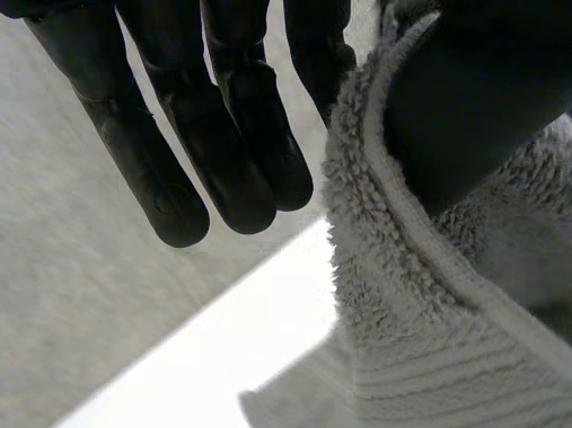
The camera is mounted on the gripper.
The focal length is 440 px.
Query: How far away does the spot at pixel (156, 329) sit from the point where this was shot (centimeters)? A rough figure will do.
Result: 70
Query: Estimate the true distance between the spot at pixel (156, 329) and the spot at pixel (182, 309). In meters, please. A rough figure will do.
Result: 0.05
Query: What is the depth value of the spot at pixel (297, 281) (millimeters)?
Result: 629
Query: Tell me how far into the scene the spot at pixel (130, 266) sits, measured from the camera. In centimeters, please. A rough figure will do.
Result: 69
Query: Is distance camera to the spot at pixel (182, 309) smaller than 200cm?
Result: Yes
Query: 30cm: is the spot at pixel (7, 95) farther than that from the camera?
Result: Yes
